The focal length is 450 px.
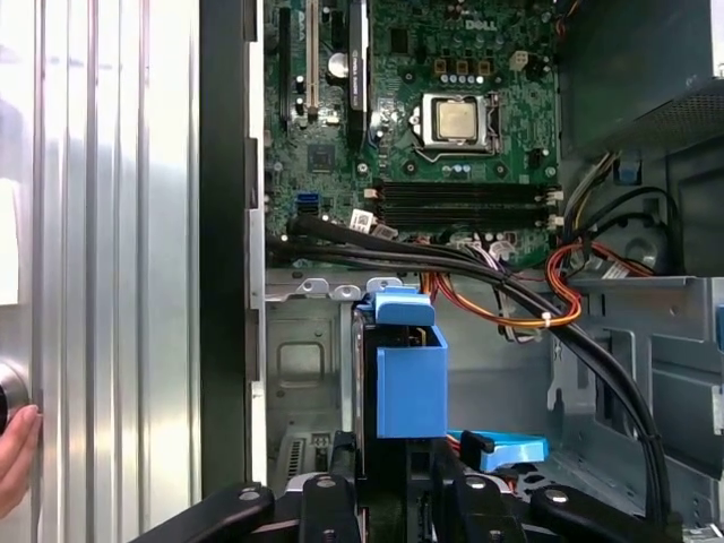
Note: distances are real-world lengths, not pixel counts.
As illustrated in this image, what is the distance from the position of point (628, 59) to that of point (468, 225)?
0.500ft

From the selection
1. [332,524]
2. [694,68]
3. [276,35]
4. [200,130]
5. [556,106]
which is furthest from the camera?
[556,106]

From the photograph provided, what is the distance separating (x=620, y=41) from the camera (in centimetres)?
30.4

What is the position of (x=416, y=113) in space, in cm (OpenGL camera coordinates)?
(4.4, 13.2, -35.9)

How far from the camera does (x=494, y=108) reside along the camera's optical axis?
1.195ft

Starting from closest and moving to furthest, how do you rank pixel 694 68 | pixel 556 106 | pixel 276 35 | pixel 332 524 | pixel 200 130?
pixel 332 524 → pixel 200 130 → pixel 694 68 → pixel 276 35 → pixel 556 106

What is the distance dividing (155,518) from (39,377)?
14.4 centimetres

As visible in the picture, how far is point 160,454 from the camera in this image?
35.1 centimetres

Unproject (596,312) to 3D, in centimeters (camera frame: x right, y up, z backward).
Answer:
(17.0, -2.6, -32.2)

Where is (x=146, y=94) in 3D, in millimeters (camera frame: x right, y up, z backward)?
(-175, 148, -358)

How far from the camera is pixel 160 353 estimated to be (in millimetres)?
353

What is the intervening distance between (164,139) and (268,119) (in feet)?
0.289

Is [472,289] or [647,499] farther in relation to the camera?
[472,289]

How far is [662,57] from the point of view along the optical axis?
0.875 feet

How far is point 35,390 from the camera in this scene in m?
0.345

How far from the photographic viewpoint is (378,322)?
0.126 metres

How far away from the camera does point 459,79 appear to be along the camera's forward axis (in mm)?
358

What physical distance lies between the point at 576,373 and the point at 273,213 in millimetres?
255

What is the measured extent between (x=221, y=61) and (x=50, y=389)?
0.299 metres

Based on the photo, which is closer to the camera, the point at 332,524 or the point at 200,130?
the point at 332,524

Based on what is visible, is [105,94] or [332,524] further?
[105,94]

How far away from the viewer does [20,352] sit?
34.3cm

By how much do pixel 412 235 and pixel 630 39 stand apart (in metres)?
0.196
